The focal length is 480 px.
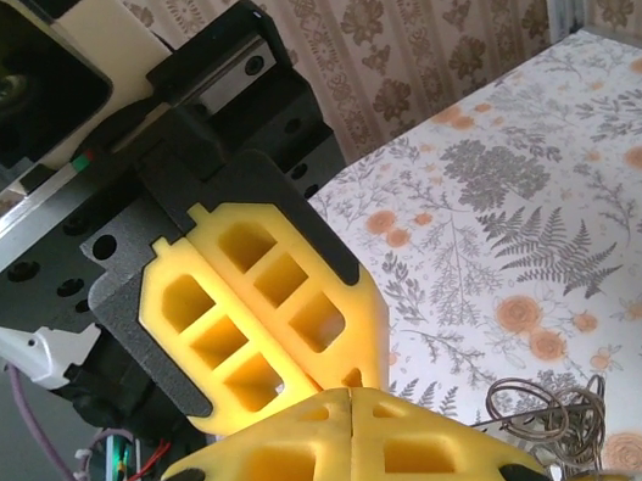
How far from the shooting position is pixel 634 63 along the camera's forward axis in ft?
1.98

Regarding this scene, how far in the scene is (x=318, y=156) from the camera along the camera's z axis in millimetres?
156

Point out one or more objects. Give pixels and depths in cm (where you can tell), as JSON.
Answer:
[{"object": "keyring", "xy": [548, 407]}, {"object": "floral tabletop", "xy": [585, 219], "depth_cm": 47.8}]

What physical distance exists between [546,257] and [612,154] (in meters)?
0.16

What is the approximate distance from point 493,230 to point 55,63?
0.50 metres

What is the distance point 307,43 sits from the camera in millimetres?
665

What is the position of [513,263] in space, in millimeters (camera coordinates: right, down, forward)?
(198, 24, 481)

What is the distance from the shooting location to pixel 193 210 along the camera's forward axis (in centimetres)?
11.0

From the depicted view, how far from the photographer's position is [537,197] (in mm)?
524

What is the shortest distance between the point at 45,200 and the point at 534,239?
0.47 meters

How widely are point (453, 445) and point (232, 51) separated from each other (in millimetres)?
105

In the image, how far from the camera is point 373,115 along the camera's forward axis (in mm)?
764

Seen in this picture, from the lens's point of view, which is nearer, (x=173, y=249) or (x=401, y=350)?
(x=173, y=249)

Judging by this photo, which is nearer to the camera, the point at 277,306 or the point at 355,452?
the point at 355,452

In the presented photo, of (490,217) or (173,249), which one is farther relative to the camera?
(490,217)

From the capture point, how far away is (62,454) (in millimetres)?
568

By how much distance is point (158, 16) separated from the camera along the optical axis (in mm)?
591

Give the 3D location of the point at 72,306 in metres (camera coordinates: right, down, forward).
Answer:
(-0.068, 0.018, 0.134)
